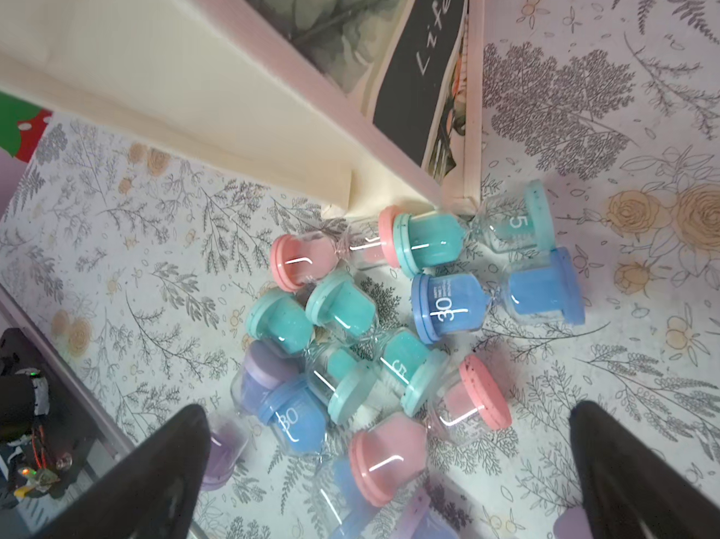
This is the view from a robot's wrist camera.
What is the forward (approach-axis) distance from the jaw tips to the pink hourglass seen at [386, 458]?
3.2 inches

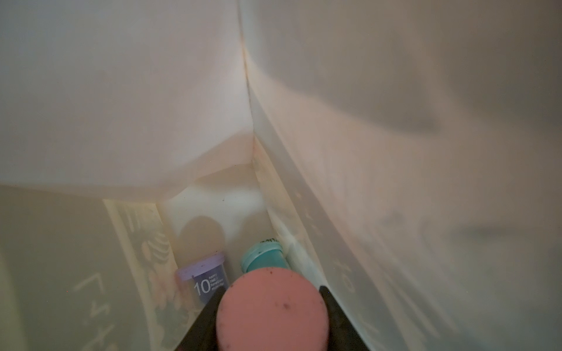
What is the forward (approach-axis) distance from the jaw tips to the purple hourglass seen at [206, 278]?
2.3 inches

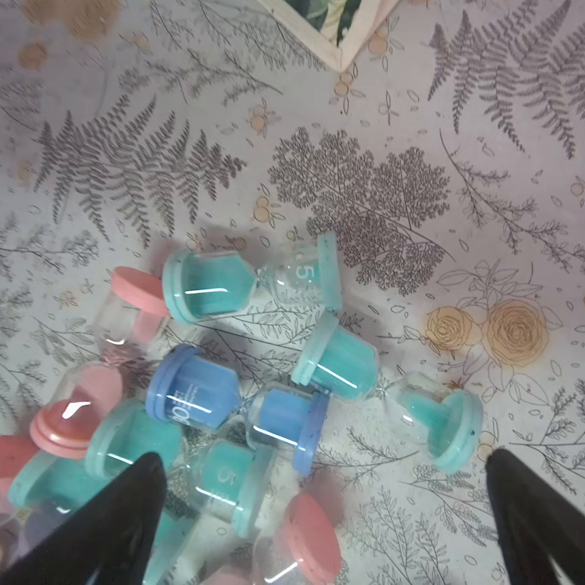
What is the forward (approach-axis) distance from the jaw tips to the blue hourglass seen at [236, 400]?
3.4 inches

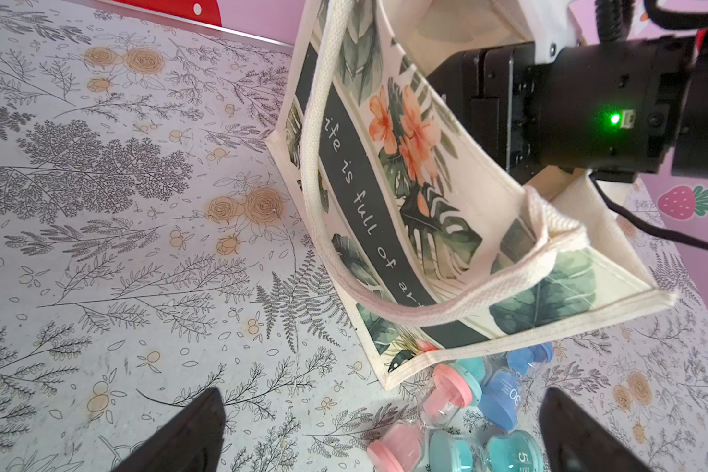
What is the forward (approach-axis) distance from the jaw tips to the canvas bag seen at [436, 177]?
3.3 inches

